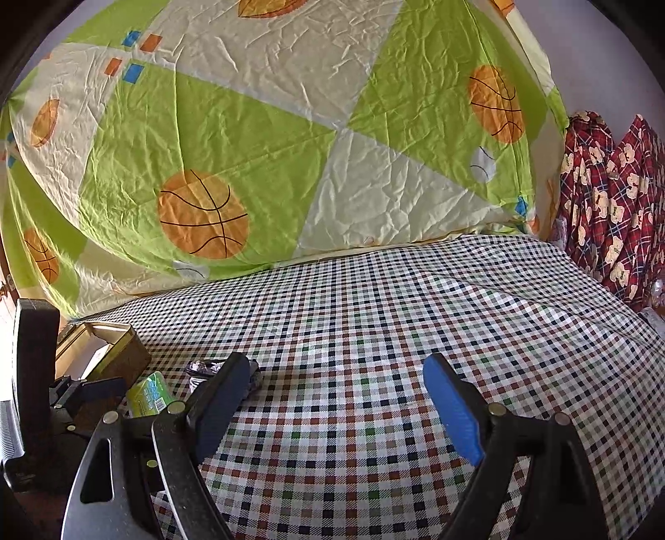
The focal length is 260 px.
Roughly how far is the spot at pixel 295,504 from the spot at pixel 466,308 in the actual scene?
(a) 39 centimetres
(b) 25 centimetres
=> (b) 25 centimetres
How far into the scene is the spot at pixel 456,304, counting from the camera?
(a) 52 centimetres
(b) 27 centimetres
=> (b) 27 centimetres
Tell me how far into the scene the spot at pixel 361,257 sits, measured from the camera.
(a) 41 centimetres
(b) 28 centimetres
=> (a) 41 centimetres
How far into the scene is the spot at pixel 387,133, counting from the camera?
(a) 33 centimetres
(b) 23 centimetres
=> (a) 33 centimetres
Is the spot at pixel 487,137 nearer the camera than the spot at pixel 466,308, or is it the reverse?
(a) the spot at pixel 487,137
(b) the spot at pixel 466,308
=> (b) the spot at pixel 466,308
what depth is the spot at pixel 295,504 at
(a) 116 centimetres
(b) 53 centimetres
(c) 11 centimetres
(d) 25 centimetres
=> (c) 11 centimetres
